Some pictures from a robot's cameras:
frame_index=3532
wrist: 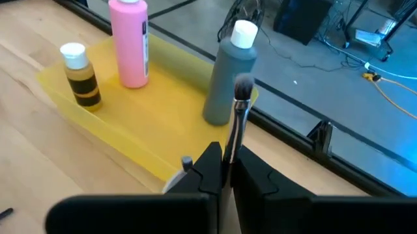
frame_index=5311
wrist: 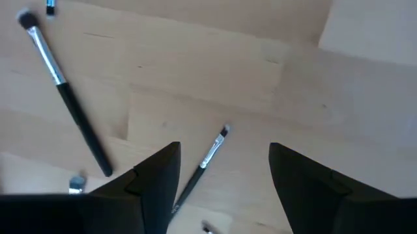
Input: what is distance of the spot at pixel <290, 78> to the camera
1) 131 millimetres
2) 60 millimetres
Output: 1
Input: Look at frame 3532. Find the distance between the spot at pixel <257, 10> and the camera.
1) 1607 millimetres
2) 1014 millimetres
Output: 1
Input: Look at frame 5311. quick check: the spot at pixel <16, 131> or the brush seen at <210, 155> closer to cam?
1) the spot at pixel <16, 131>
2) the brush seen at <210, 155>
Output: 2
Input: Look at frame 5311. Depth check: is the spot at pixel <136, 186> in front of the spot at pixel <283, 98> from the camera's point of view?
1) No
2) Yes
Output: 2
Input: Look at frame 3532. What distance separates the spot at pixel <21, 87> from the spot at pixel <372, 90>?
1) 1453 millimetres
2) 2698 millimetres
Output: 2
